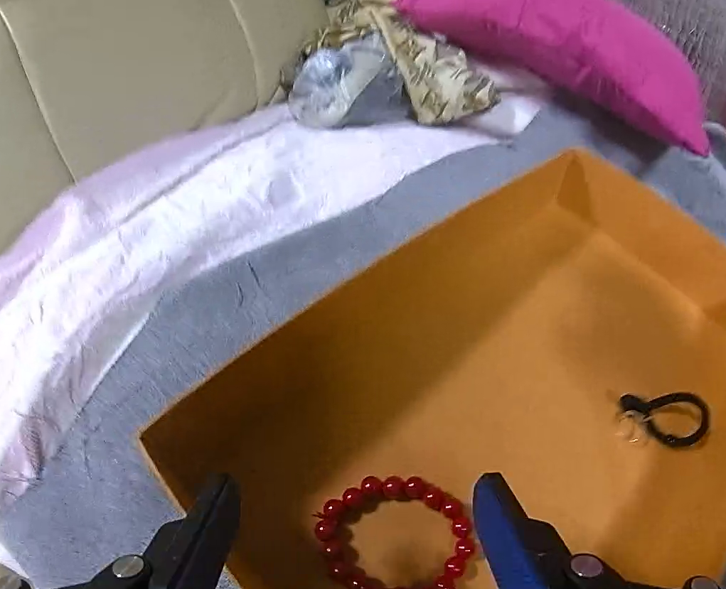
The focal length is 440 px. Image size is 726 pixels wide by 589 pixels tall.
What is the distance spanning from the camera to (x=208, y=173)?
14.11 inches

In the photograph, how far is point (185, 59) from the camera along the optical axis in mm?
375

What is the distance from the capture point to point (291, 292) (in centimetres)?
24.8

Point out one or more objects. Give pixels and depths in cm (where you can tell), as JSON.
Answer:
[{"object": "orange box", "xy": [496, 322], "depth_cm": 24.1}, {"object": "red bead bracelet", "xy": [397, 543]}]

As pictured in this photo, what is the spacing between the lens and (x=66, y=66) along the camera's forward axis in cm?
28.2

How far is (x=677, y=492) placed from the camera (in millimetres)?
171

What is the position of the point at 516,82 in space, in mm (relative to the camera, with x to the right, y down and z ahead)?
(190, -274, 483)

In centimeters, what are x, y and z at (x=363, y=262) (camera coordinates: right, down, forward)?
(0.0, -2.0, 27.1)

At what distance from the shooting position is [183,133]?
0.389 m

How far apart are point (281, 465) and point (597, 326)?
205mm

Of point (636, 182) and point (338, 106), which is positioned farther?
point (338, 106)

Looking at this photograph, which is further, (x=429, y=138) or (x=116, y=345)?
(x=429, y=138)

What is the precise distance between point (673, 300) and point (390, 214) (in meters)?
0.230

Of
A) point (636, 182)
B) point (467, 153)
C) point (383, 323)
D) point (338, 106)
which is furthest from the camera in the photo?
point (338, 106)

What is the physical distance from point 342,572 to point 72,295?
9.56 inches

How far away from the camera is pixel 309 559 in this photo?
14.5cm

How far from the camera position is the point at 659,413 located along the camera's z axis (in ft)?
0.673

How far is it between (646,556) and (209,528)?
0.196 meters
